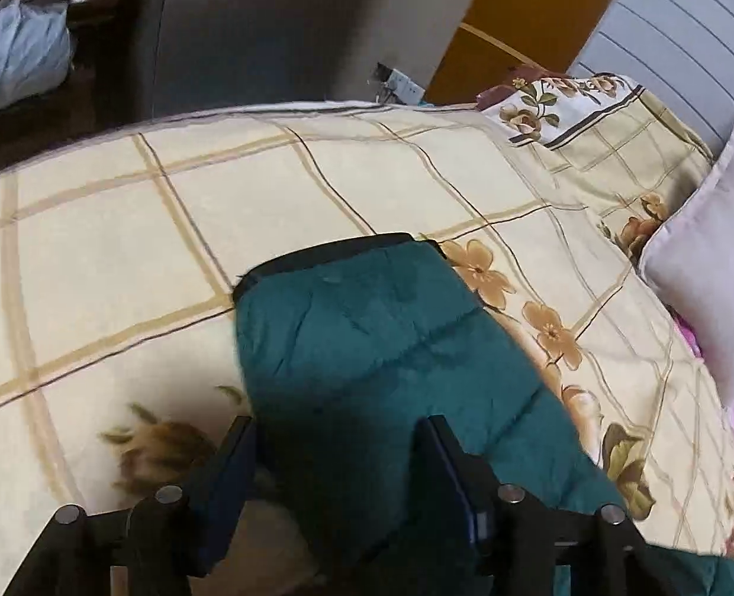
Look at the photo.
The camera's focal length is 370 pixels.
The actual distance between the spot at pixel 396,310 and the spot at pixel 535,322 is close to 0.128 m.
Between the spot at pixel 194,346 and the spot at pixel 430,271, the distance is 0.106 m.
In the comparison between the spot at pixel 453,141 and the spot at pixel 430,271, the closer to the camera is the spot at pixel 430,271.
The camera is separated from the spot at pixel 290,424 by 0.110 m.
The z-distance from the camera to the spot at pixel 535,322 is 0.221 m.
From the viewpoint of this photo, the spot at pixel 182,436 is 0.106 m away.
